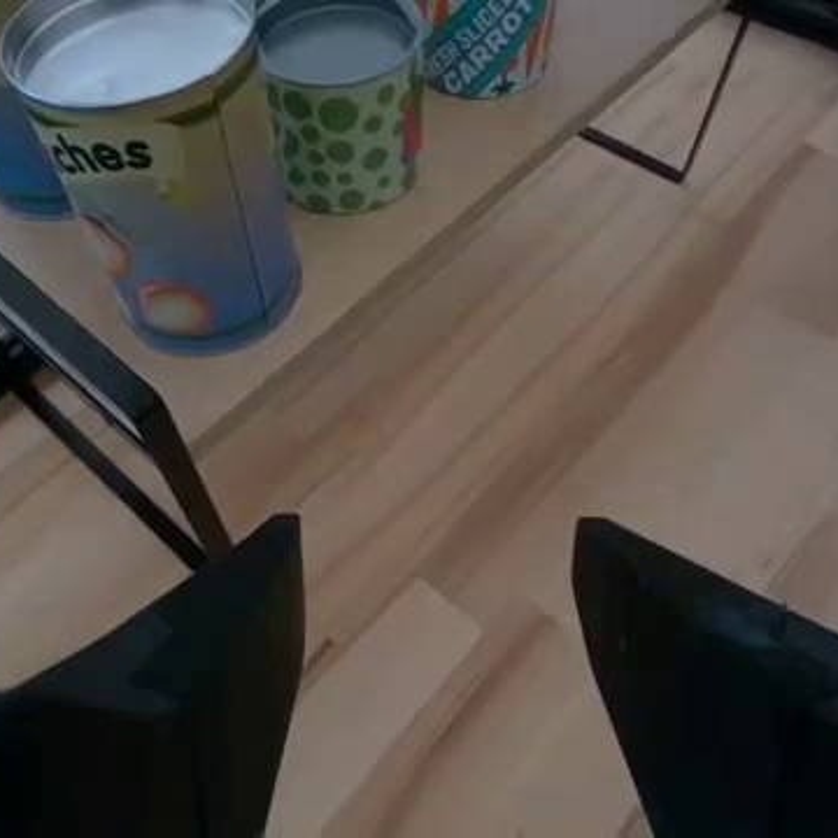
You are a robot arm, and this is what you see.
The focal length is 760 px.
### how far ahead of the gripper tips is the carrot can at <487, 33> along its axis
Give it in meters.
0.242

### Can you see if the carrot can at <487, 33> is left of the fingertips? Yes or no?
no

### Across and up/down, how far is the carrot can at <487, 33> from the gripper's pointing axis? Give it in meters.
0.032 to the right / 0.101 up

